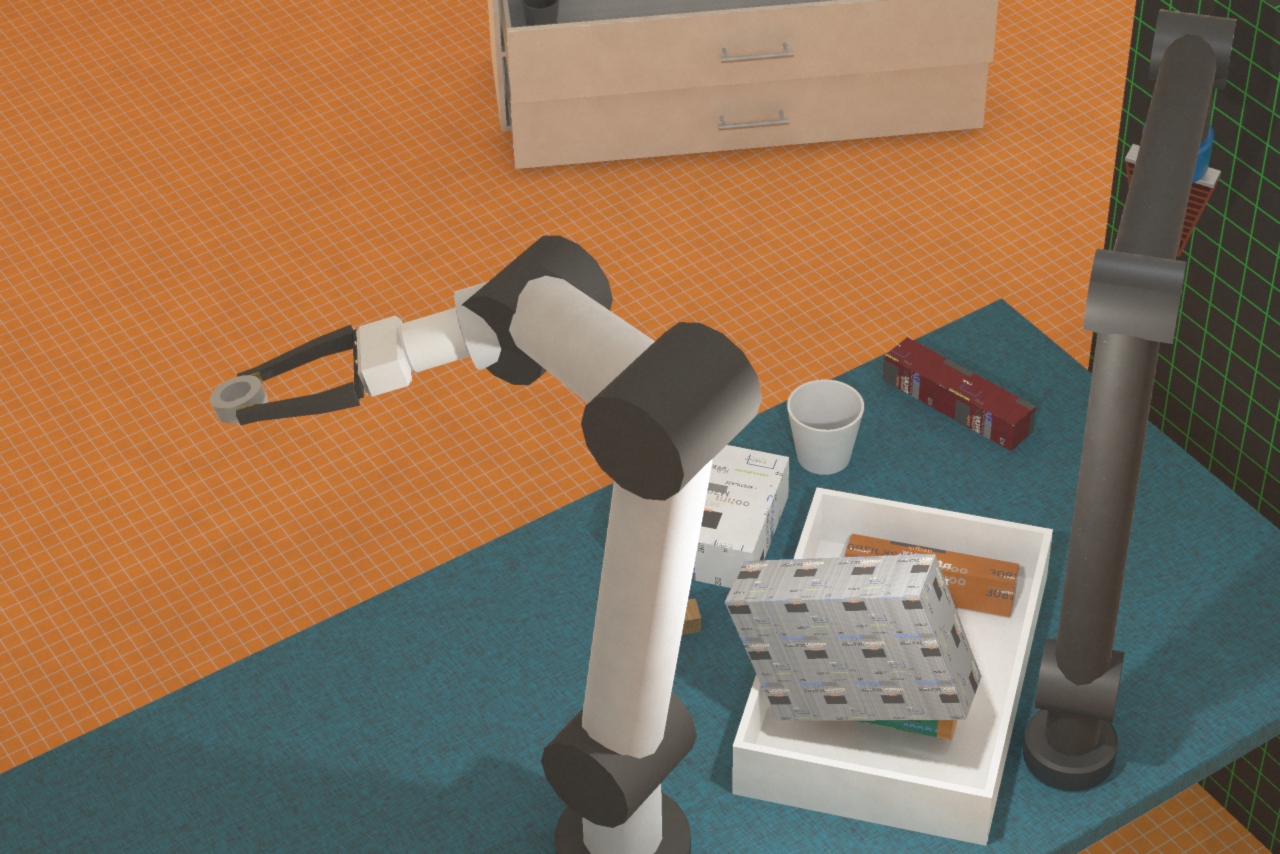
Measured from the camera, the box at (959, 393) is 9.9ft away.
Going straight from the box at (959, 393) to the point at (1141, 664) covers 1.4ft.
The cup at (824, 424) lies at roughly 9.9ft from the camera.
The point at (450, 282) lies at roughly 14.6ft from the camera.
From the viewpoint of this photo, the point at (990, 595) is 9.2ft away.
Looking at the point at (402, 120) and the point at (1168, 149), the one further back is the point at (402, 120).
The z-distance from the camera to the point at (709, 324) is 14.3ft.
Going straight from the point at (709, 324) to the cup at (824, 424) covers 4.4ft.
